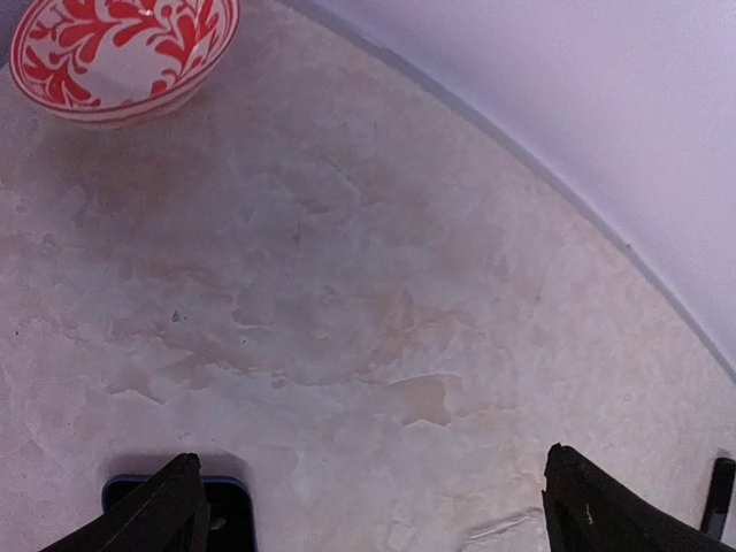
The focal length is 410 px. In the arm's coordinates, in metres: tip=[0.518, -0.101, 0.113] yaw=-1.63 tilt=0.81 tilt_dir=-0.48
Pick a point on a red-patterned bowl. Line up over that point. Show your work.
Red-patterned bowl: pixel (122, 52)
Where the gripper would land: (290, 433)
Gap right in the image ≈ -0.114 m
Gap up in the image ≈ 0.195 m
Image right, in the arm's axes = (cos(yaw), sin(yaw)) = (cos(-1.63), sin(-1.63)) = (-0.059, -0.998)
Image up, in the arm's axes = (-sin(yaw), cos(yaw)) = (0.998, -0.059)
Move = gap right × image right + gap up × image up = -0.114 × (-0.059, -0.998) + 0.195 × (0.998, -0.059) = (0.201, 0.102) m
Target = tip + move = (0.518, -0.101) + (0.201, 0.102) = (0.719, 0.001) m
Length of the move = √(0.201² + 0.102²) = 0.225 m
Already lined up (within 0.02 m)? 0.225 ≥ 0.02, so no
